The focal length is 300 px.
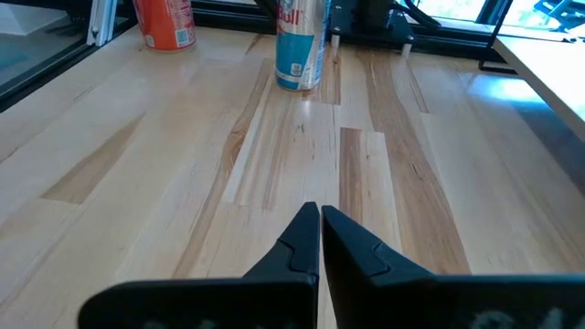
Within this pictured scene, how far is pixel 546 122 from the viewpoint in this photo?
33.5cm

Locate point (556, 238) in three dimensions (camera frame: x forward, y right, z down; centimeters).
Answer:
(21.9, 19.2, 5.4)

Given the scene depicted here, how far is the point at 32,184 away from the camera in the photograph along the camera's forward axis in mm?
216

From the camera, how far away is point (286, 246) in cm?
7.1

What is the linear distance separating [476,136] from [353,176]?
0.507 feet

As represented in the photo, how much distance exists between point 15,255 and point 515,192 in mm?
365

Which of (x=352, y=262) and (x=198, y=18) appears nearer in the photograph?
(x=352, y=262)

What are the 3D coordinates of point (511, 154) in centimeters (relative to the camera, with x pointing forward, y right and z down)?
(28.7, 20.8, -1.0)

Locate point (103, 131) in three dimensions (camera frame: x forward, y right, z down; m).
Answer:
(0.266, -0.176, -0.031)

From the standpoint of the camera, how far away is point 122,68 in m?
0.35

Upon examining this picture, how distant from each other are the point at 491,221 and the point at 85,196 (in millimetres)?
303

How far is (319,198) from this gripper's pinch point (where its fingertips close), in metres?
0.12

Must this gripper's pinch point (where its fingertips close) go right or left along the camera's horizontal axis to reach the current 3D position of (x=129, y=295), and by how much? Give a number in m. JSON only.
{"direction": "left", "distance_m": 0.030}

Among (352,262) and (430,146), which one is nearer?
(352,262)

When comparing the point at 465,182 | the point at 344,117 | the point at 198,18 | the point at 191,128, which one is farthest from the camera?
the point at 198,18

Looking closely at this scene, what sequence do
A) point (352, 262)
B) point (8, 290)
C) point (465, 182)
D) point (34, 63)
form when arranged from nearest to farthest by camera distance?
point (352, 262) → point (8, 290) → point (465, 182) → point (34, 63)

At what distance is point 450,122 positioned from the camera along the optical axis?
1.054ft

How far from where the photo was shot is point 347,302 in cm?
7.2

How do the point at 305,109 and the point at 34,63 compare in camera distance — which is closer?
the point at 305,109

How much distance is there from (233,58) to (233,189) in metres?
0.23

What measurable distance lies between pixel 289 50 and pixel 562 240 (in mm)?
285

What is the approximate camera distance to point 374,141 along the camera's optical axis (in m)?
0.29

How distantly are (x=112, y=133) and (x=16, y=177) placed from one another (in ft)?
0.24

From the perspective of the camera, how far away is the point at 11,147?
241mm

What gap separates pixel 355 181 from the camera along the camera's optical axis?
9.64 inches

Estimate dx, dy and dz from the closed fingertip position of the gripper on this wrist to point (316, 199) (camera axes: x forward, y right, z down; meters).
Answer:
(0.119, 0.004, 0.008)

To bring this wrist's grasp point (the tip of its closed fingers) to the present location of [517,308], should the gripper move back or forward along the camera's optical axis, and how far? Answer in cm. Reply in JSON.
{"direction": "back", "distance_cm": 7.3}
